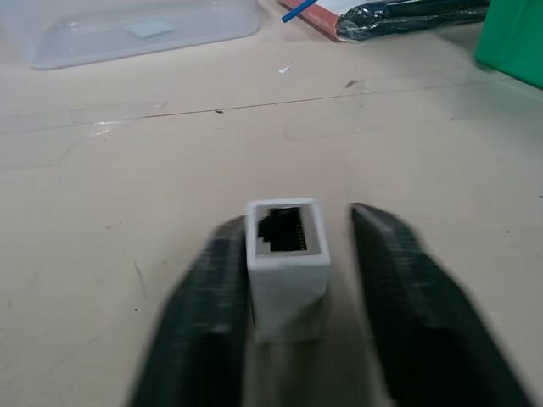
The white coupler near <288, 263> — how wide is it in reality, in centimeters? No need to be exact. 2 cm
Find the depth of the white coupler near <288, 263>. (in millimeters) 80 mm
